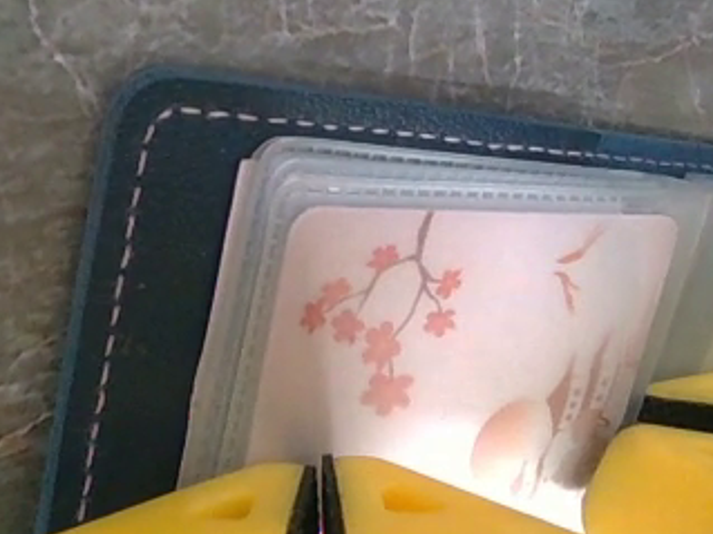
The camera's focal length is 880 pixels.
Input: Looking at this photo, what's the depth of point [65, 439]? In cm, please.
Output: 8.5
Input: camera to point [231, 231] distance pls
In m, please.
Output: 0.083
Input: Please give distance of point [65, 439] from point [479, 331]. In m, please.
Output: 0.046
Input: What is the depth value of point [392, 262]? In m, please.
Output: 0.092
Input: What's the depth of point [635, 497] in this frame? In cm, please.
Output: 11.0
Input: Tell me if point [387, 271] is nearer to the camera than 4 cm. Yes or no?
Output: No
